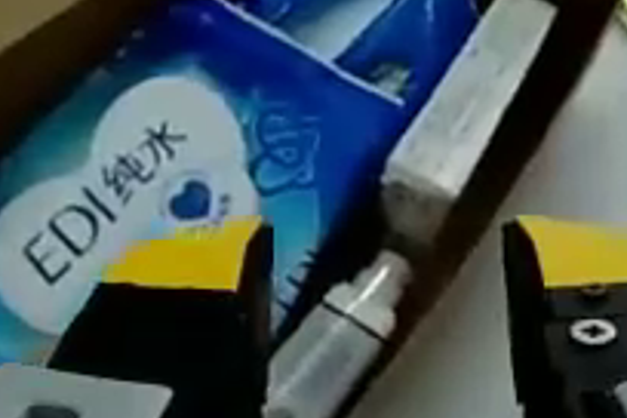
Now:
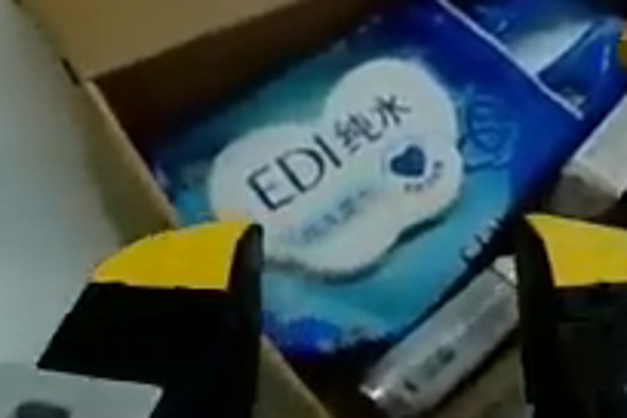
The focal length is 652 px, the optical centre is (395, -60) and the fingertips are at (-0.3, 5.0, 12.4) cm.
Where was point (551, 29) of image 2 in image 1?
out of view
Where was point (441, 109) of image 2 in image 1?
[224, 127]
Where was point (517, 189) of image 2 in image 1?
[329, 209]
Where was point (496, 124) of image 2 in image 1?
[293, 133]
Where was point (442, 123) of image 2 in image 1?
[226, 145]
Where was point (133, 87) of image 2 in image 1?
out of view
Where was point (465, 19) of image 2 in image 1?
[237, 10]
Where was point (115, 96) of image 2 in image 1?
out of view
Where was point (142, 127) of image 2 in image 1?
out of view
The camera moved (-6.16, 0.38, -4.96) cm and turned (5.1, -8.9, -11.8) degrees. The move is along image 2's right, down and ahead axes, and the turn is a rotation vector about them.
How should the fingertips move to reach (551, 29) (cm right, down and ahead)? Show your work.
In image 1: out of view, so can't triangulate
Estimated depth ≈ 32.2 cm
Right of the camera ≈ 7.9 cm
Down from the camera ≈ 4.5 cm
Offset = (right, down, depth) - fingertips = (7.9, 4.5, 32.2) - (-0.3, 5.0, 12.4) = (8.2, -0.5, 19.8) cm
Between the fingers? no
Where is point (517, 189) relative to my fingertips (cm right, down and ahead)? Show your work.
In image 1: (329, 209)
Lens distortion: too large to triangulate
Estimated depth ≈ 25.2 cm
Right of the camera ≈ 5.1 cm
Down from the camera ≈ 10.3 cm
Offset = (right, down, depth) - fingertips = (5.1, 10.3, 25.2) - (-0.3, 5.0, 12.4) = (5.4, 5.3, 12.8) cm
Between the fingers? no
